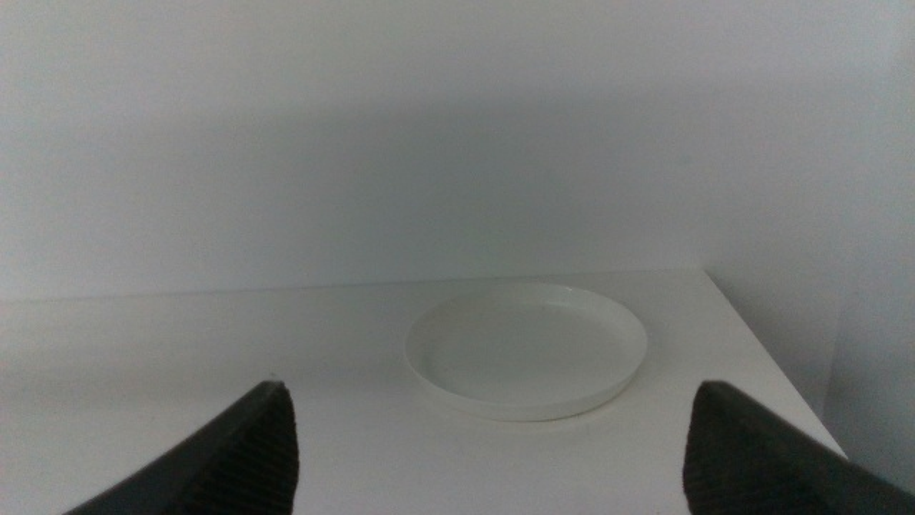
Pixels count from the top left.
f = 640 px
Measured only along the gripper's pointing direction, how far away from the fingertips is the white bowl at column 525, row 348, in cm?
approx. 36.3cm
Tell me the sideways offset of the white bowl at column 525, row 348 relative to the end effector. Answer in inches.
right by 1.9in
